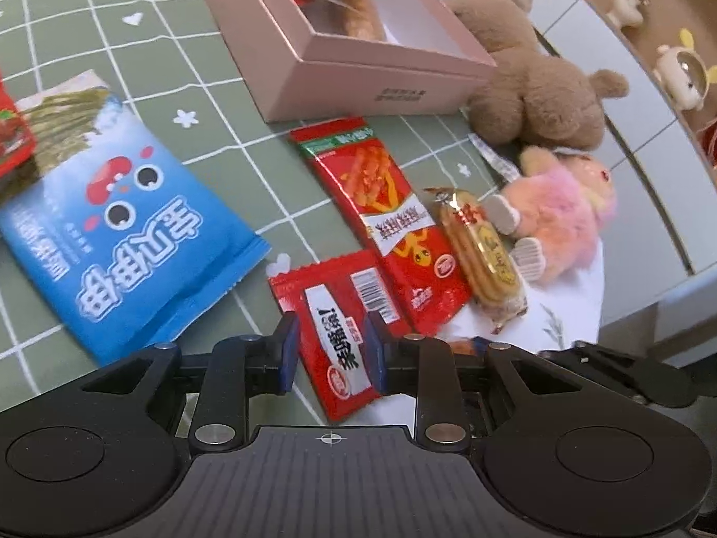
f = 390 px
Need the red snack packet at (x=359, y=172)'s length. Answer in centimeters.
Roughly 14.0 centimeters at its longest.
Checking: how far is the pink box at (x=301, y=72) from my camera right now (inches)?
The pink box at (x=301, y=72) sits about 7.8 inches away.
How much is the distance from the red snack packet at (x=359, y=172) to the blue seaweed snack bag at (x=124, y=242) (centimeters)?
roughly 13.7 centimeters
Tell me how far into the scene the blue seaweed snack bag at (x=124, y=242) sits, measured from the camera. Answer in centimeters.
Around 14.0 centimeters.
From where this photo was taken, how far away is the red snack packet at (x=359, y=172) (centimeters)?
Roughly 22.6 centimeters from the viewpoint.
